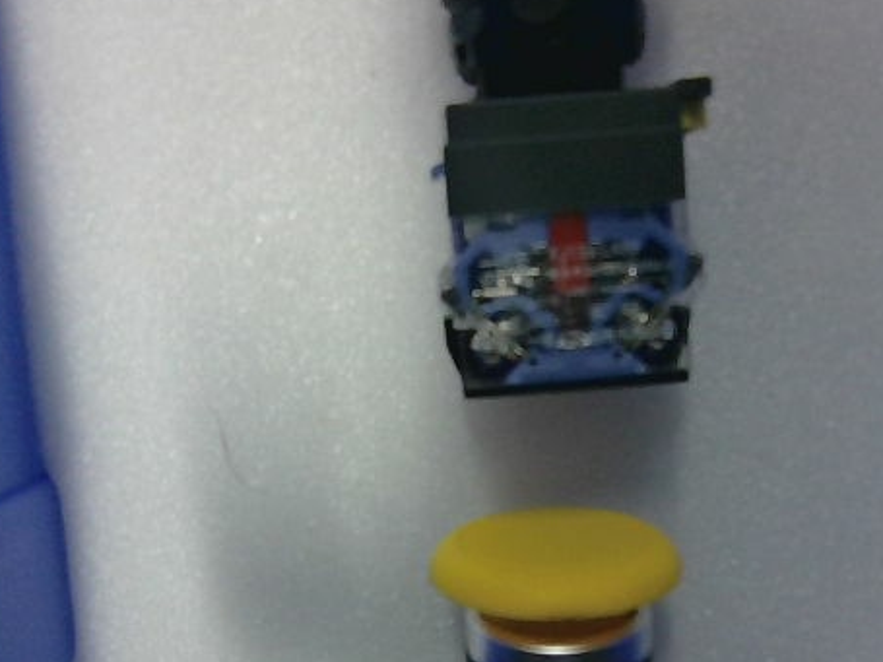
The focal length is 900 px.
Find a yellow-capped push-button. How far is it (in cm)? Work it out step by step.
Pixel: (534, 565)
Endpoints: (431, 569), (677, 558)
Span in pixels = √((677 - 431)² + (569 - 558)²) = 246 px
Actual span ≈ 3.9 cm
Distance = focal length · actual span / span in pixels = 900 · 3.9 / 246 = 14.3 cm
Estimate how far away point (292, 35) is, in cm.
14.5
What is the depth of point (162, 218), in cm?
14.9
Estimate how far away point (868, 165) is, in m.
0.150
